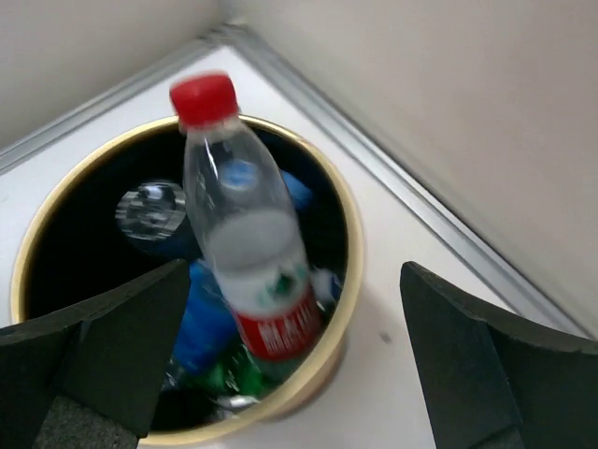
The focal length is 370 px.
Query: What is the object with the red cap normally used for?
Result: Holding drinks
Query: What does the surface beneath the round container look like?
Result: A plain, white, flat surface
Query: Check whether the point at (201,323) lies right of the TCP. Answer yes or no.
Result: No.
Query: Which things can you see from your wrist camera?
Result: A round bin holding several plastic bottles, including one with a red cap, and two dark gripper fingers.
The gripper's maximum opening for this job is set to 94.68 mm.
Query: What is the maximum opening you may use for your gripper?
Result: 94.68 mm
